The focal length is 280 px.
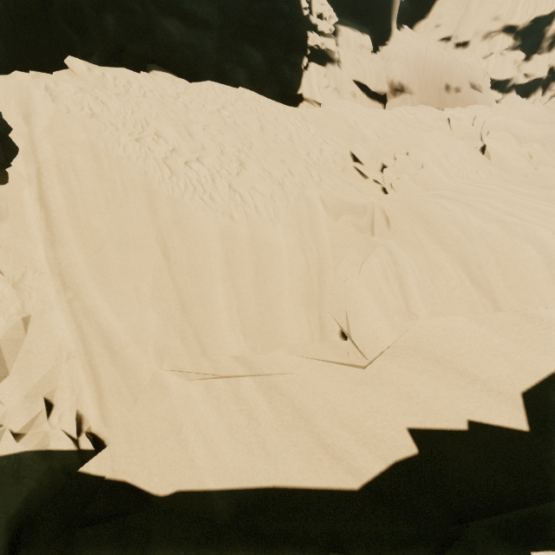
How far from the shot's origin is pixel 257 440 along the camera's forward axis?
3469 mm

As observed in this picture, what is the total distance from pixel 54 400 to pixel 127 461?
278cm

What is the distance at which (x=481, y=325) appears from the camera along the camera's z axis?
3.69 m

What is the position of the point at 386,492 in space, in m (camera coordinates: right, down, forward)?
(1.08, 2.13, 2.75)

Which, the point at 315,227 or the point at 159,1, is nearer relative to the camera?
the point at 315,227

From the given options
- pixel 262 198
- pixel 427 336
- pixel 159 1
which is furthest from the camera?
pixel 159 1

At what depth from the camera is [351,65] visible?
22.7 meters

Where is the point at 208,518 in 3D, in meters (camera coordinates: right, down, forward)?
(-0.73, 2.55, 2.95)

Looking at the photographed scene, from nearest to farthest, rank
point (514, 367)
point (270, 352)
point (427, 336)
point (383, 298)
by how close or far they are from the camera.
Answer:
1. point (514, 367)
2. point (427, 336)
3. point (383, 298)
4. point (270, 352)

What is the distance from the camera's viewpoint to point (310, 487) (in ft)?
9.82

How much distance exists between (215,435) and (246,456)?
1.59ft

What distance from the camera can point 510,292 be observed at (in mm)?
5477

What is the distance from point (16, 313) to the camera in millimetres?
5121

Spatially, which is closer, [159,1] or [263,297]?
[263,297]

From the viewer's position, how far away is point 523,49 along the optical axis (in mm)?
32531

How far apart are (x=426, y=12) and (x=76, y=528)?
47.2 metres

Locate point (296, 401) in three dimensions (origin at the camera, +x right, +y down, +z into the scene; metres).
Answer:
(0.25, 1.67, 3.73)

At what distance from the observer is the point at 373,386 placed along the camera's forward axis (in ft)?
11.9

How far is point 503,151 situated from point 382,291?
12328mm

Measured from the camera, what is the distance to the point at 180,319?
6031mm

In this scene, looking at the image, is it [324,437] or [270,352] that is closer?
[324,437]

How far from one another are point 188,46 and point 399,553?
63.9 feet

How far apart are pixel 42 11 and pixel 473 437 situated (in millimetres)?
24090
